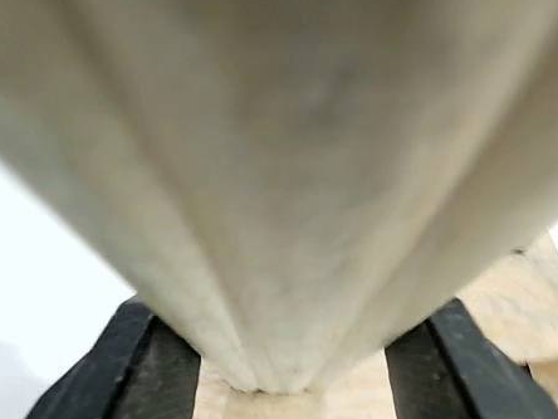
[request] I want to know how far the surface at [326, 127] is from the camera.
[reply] 36 millimeters
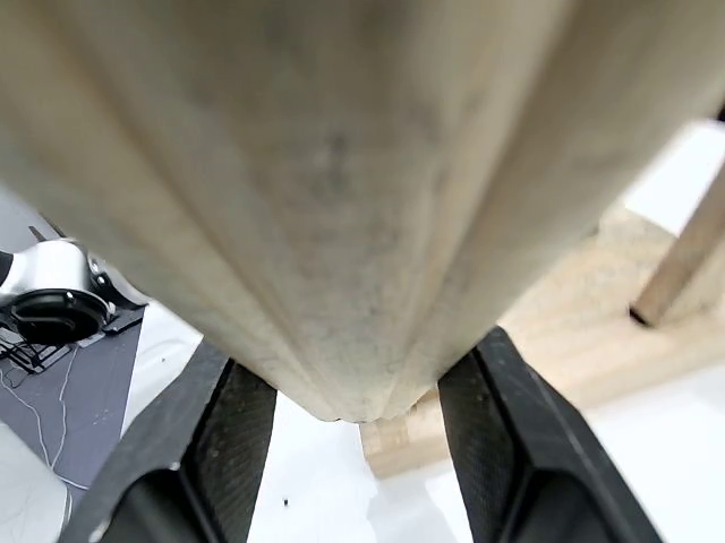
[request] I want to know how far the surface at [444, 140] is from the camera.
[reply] 35 millimeters
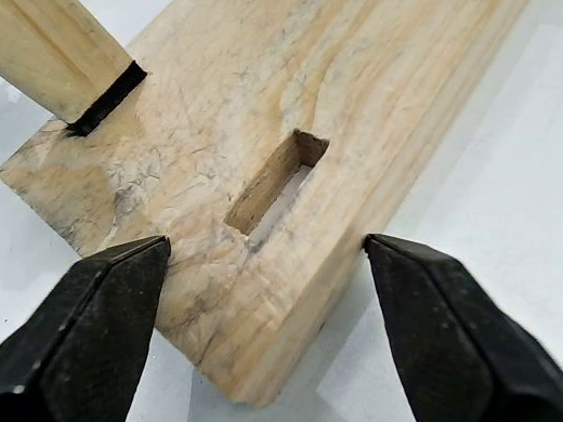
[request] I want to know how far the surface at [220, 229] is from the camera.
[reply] 96 millimeters
